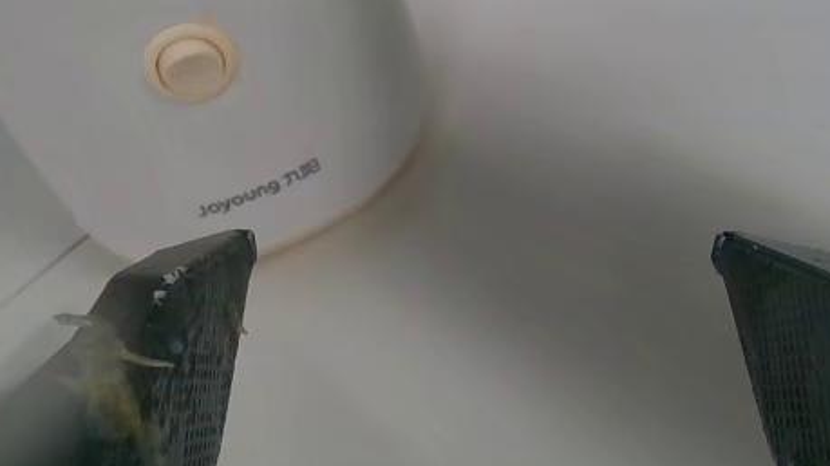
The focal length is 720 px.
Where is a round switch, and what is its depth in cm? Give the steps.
Pixel: (188, 56)
Opposite edges: (147, 63), (235, 63)
Size in the image = 235 - 147 = 88 px
Actual size ~ 2.2 cm
Distance = focal length * actual size / size in the image = 720 * 2.2 / 88 = 18.0 cm
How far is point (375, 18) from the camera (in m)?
0.211
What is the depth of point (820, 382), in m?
0.076
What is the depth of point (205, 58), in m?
0.181
